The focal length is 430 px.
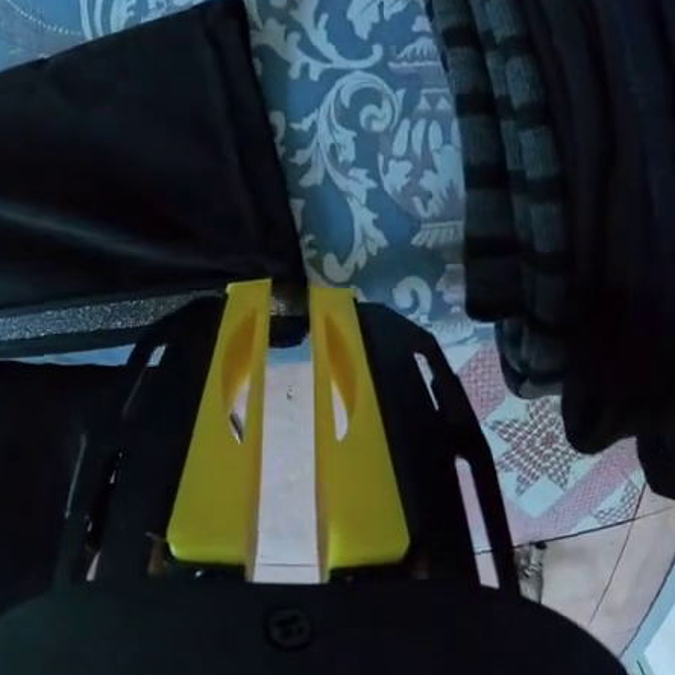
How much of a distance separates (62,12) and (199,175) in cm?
19.1

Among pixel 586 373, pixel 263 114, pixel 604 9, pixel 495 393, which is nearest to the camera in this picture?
pixel 604 9

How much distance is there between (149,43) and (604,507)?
5.587ft

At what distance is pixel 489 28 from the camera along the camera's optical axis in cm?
17.5

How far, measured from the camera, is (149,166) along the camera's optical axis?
25.6 centimetres

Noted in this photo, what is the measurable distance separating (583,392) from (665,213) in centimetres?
10.2

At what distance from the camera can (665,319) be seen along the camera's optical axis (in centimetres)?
15.7

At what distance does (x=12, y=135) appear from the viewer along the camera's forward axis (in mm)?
248

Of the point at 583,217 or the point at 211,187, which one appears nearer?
the point at 583,217

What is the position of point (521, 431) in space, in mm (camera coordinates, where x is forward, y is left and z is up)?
(1175, -533, -275)

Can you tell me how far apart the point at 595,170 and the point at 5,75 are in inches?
16.32

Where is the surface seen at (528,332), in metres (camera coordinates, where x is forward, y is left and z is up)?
(0.225, -0.106, 0.001)

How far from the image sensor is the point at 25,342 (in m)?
0.29

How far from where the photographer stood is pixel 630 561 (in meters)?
1.44

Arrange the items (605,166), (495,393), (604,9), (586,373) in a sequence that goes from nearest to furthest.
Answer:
(604,9) → (605,166) → (586,373) → (495,393)

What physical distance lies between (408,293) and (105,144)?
237 millimetres

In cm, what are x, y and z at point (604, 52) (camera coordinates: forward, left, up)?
(13.7, -11.8, 11.7)

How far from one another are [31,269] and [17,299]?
3.1cm

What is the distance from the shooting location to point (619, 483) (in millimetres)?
1244

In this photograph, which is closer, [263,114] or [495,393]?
[263,114]

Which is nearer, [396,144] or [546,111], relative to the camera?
[546,111]

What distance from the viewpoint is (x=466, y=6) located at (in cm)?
17.9

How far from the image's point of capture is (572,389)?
21.3 cm
